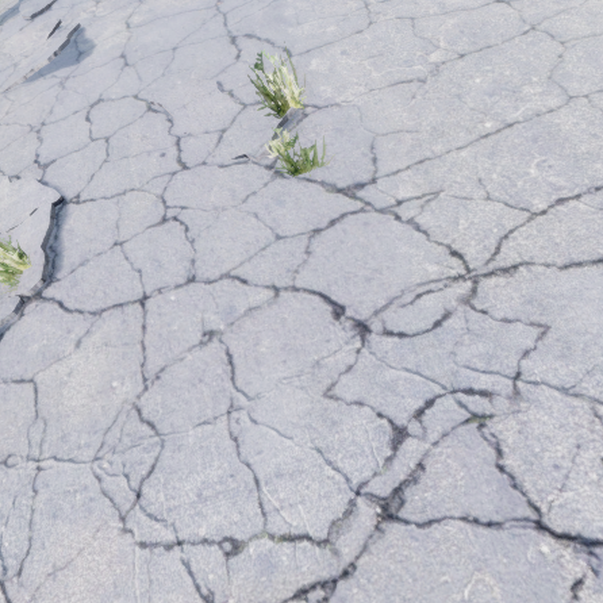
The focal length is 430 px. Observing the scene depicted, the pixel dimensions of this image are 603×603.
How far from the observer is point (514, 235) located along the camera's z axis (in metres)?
2.26

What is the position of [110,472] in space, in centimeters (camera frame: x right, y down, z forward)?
(-93, 81, 216)

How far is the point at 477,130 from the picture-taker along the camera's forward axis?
8.70 ft

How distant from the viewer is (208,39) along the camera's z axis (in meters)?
3.95

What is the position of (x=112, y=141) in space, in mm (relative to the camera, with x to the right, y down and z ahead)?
(-1603, -1368, 3492)

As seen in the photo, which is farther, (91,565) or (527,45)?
(527,45)

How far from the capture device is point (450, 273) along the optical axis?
2246 millimetres

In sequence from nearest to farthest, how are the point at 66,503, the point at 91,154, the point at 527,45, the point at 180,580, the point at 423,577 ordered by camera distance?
1. the point at 423,577
2. the point at 180,580
3. the point at 66,503
4. the point at 527,45
5. the point at 91,154

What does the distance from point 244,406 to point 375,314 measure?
795 millimetres

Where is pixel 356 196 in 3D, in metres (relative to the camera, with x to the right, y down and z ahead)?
(0.33, -0.66, 2.62)

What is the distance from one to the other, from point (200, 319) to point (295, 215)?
0.86 m

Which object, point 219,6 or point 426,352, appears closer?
point 426,352

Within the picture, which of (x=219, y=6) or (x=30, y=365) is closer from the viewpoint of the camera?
(x=30, y=365)

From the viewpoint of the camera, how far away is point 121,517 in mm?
2055

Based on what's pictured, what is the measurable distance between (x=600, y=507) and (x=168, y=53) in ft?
15.1

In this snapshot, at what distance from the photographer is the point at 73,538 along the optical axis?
2.06 meters

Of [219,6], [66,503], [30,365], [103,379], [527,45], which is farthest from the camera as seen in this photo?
[219,6]

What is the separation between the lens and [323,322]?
2.28 m

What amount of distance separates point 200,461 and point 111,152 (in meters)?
2.63

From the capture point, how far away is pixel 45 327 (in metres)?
2.68

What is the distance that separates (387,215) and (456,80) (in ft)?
4.12

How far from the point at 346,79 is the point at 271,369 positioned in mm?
2325

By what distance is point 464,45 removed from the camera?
3065 mm
